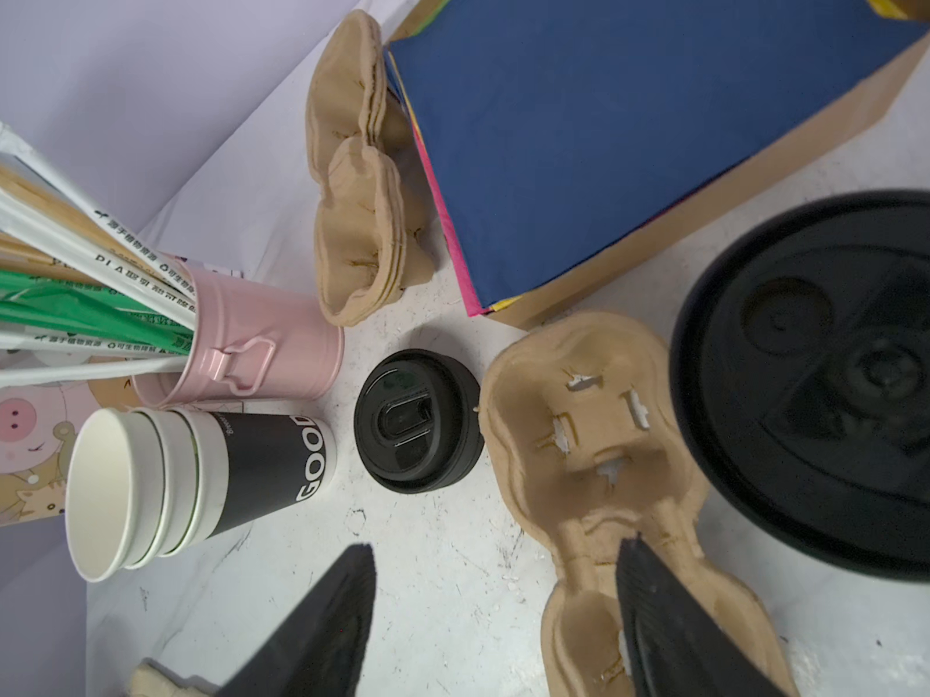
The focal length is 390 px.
1. Please estimate the fingertips' distance from the large black lid at (864, 364). Tell me briefly.
Close to 9.6 cm.
2. For the next grasp on the brown moulded-pulp two-cup carrier at (600, 480), shift left or shift right? Tell me briefly.
Easy: right.
3. Estimate the distance between the camera and the brown moulded-pulp two-cup carrier at (600, 480). Answer in a sentence.
The brown moulded-pulp two-cup carrier at (600, 480) sits about 22.1 cm away.
